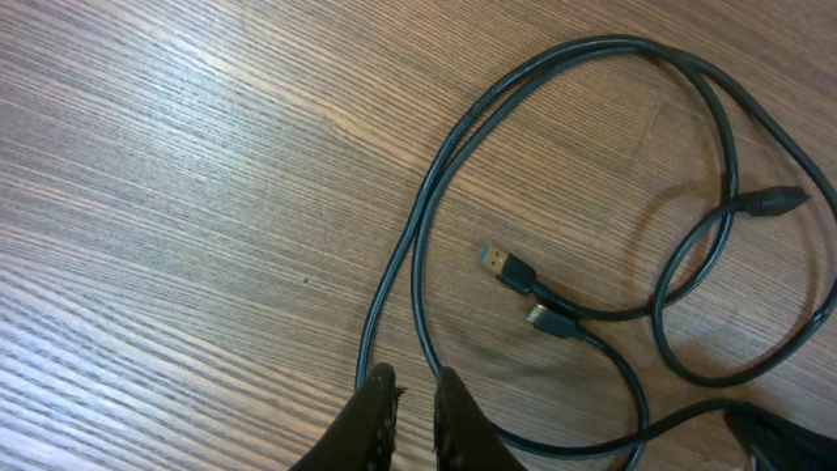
- approach-axis distance from the fingertips to the small plug @ (768, 202): 15.4 centimetres
- the small plug @ (768, 202) offset left or right of the jaws: 20.0 centimetres right
